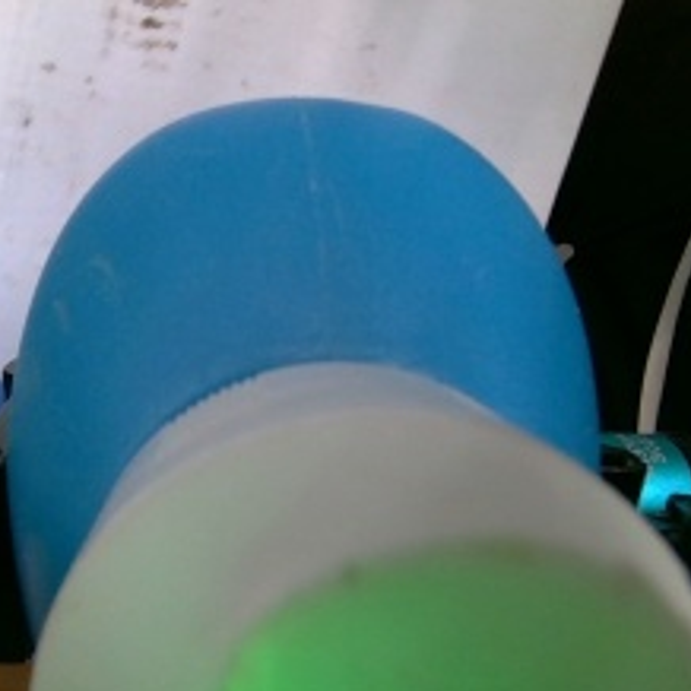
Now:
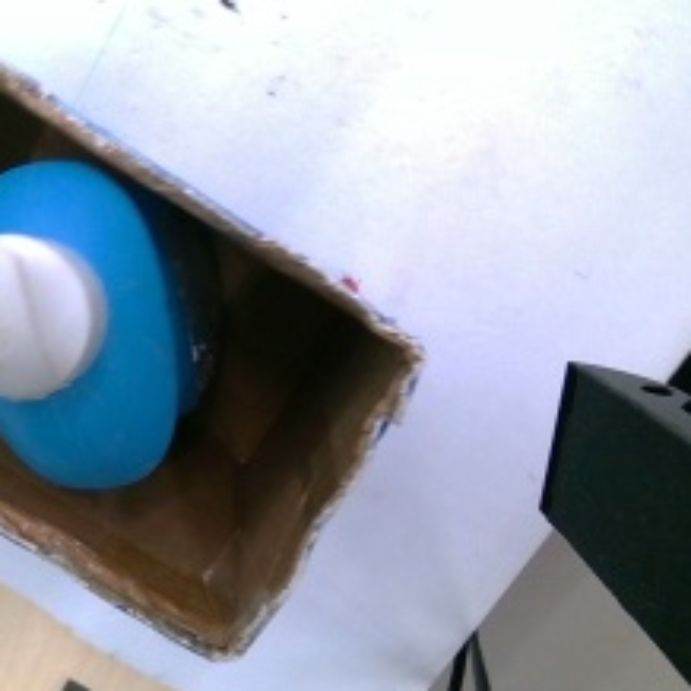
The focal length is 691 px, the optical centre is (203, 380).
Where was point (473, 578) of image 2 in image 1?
hidden
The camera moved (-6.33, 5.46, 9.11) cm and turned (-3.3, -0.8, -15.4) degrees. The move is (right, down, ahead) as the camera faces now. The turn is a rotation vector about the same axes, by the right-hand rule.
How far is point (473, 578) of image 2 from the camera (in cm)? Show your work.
Same point in image 1: hidden, so can't triangulate
Depth by eye ~ 34.2 cm
